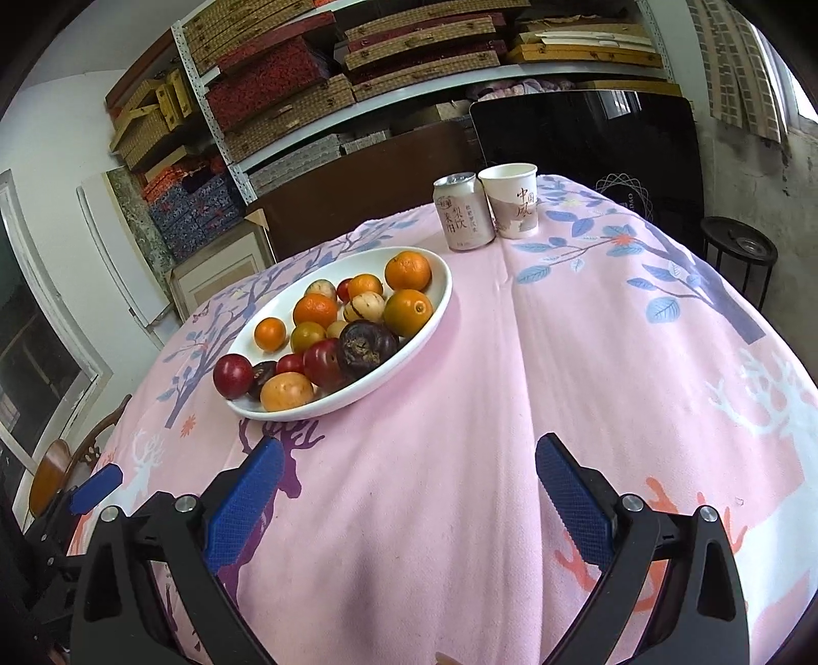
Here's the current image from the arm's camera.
In this photo, the way the white paper cup must go, left or right, to reach the white oval fruit plate at 370,262 is left.
direction to move the dark purple wrinkled fruit at 367,345 to reach the white paper cup, left or right: right
In the camera's frame, moving the white oval fruit plate at 370,262 to where the orange fruit at 407,271 is takes 47 mm right, 33 mm down and 83 mm back.
